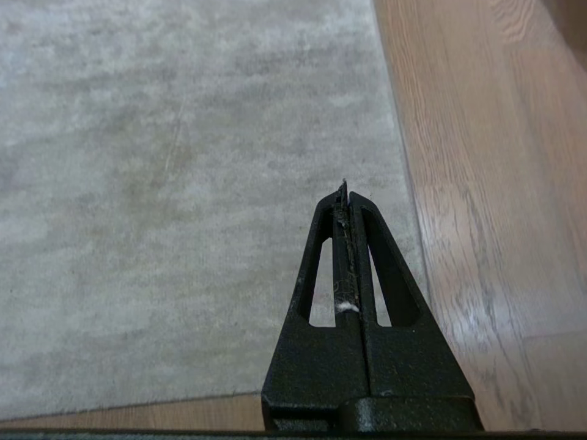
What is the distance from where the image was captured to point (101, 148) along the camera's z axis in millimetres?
807

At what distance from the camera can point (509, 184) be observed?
73.6 centimetres

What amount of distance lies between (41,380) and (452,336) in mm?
703

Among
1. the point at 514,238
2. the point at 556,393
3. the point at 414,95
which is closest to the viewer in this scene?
the point at 556,393

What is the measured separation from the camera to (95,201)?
768mm

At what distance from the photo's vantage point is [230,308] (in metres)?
0.685

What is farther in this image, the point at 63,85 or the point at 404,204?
the point at 63,85

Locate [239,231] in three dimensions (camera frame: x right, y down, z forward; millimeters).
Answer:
(-98, 22, 732)

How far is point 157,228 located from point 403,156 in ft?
1.598

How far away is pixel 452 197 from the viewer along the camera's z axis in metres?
0.735

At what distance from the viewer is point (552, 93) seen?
0.797 m

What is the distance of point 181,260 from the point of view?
72.1 cm

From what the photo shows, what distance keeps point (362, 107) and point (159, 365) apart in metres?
0.612

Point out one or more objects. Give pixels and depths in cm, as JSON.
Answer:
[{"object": "rug", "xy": [133, 214], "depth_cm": 75.6}]

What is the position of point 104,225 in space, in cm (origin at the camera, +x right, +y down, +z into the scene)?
(-35.2, 1.1, 75.1)

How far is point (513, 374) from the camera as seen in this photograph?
0.626 meters

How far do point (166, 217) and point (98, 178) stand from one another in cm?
16.4

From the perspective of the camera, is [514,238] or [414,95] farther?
[414,95]
